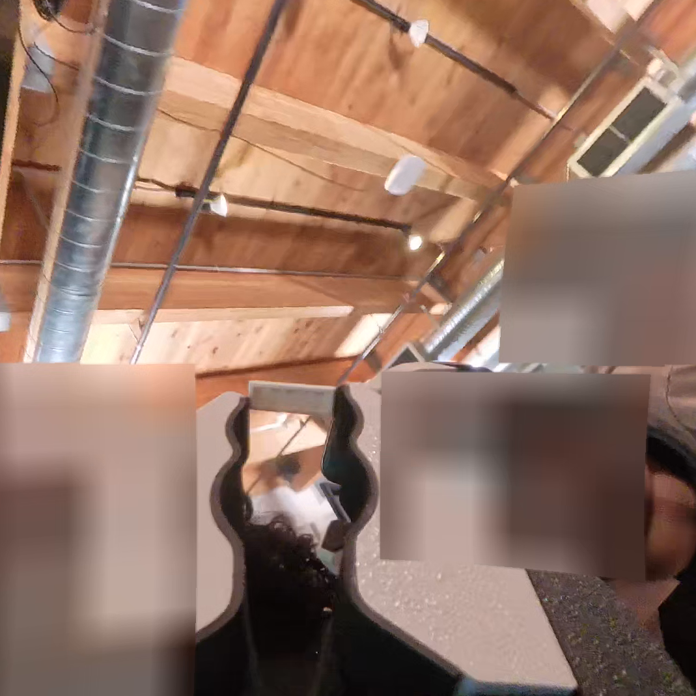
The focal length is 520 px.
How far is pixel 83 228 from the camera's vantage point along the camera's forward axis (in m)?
2.245

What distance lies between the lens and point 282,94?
325.4cm

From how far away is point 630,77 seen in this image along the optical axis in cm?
479.0

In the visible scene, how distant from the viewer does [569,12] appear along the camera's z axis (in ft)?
13.357

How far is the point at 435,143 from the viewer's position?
4.368 meters

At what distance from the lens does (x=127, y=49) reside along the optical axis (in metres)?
1.897

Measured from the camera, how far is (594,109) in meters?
4.873

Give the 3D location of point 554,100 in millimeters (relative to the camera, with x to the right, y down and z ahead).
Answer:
(1541, -1845, 4697)

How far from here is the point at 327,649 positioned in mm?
228

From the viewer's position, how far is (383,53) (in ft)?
11.400
